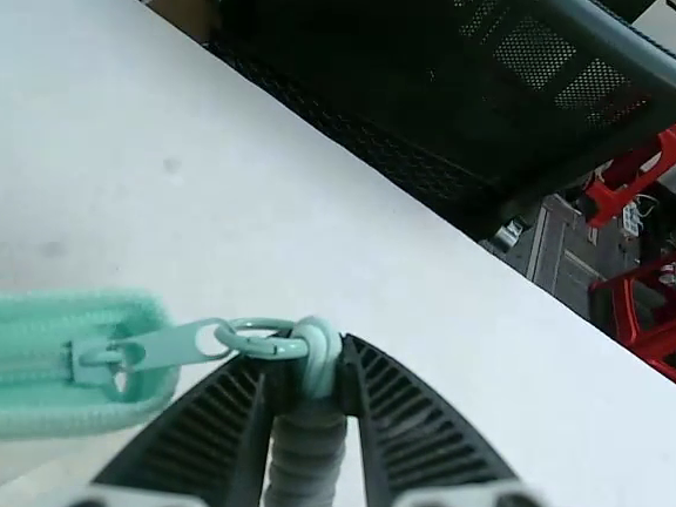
Question: Need the closer of the point at (303, 214) and the point at (511, 25) to the camera.
Answer: point at (303, 214)

Question: Where along the depth axis is the point at (494, 34), counting from the camera in cm?
Answer: 52.1

Question: Who's farther from the camera here, the point at (238, 473) or the point at (25, 149)?
Answer: point at (25, 149)

Question: Say the depth of the point at (610, 504). (in cm)
Answer: 40.5

Question: What's the depth of the point at (359, 499) in this frame in cm?
Answer: 32.6

Question: How far is the point at (494, 34) away from the point at (610, 504) in cm?
Answer: 42.8

Question: Report the point-to-point distance between the point at (303, 214) and the point at (359, 499). (in cm)
Answer: 20.1

